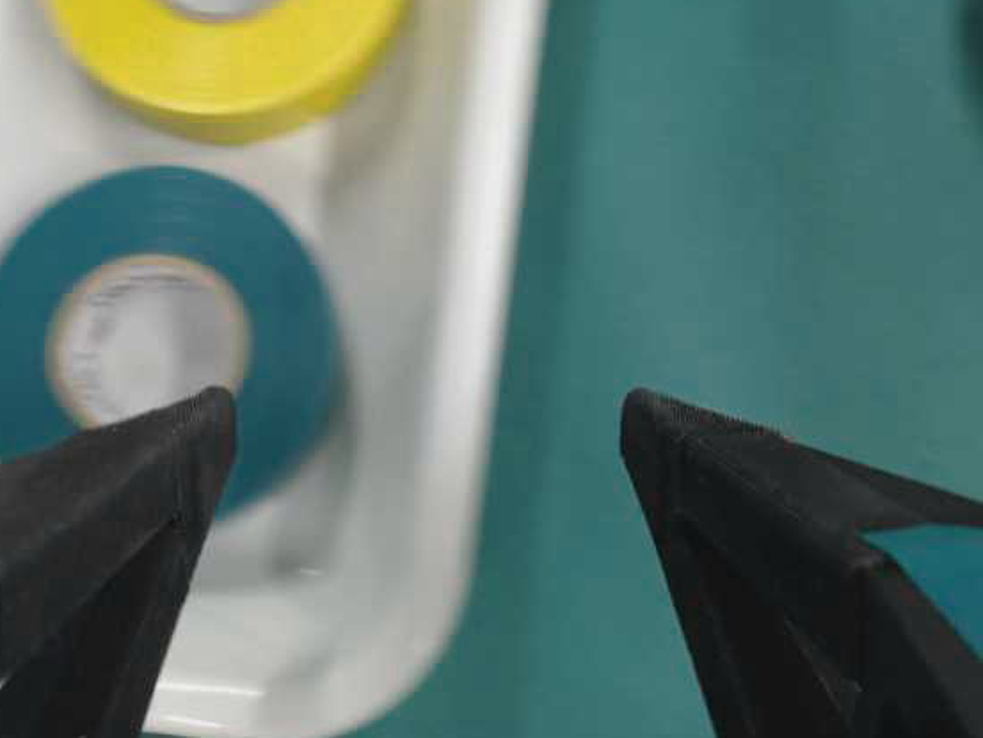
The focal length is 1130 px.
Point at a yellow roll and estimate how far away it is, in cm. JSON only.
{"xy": [246, 77], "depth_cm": 22.2}
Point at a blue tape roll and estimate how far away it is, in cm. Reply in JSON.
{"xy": [187, 214], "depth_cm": 22.0}
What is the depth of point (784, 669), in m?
0.127
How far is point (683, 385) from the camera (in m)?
0.228
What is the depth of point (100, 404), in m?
0.225
